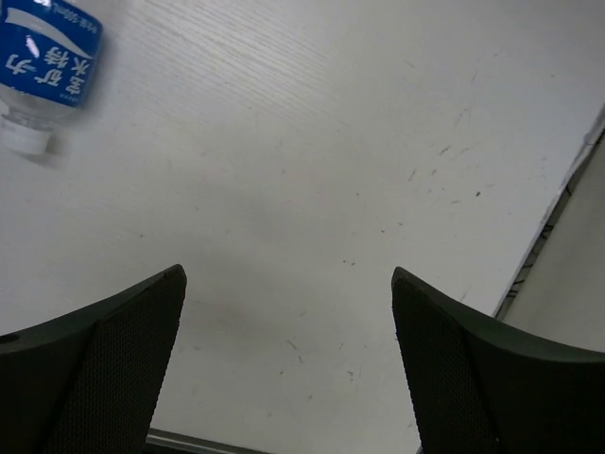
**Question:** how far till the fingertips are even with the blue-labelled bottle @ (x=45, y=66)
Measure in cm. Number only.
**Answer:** 17.1

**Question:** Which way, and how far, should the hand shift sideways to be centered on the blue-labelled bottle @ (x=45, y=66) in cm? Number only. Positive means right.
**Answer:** -17.6

